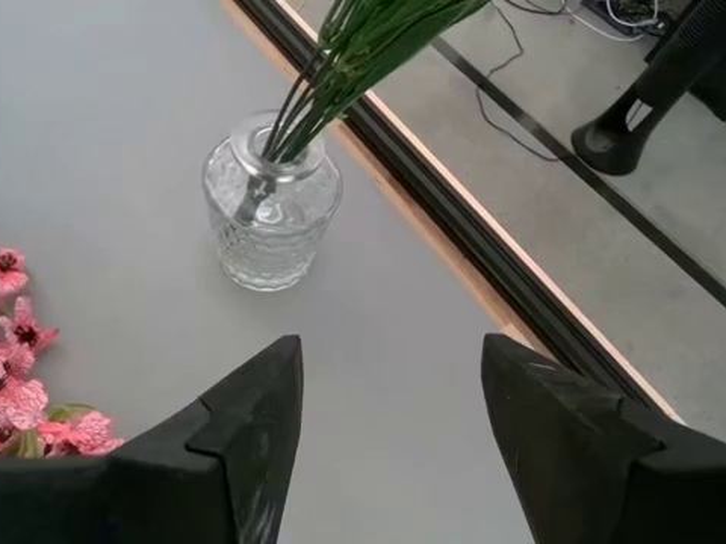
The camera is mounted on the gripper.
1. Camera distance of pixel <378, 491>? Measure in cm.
~25.9 centimeters
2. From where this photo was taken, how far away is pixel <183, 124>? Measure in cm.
~36.5 centimeters
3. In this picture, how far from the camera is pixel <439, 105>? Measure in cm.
~197.9 centimeters
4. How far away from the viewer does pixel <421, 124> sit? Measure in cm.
~188.7 centimeters
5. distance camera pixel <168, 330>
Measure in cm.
~27.9 centimeters
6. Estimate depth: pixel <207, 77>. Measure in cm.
~39.9 centimeters
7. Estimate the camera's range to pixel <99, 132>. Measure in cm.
~34.4 centimeters
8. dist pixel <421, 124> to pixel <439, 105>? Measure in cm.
~16.4 centimeters
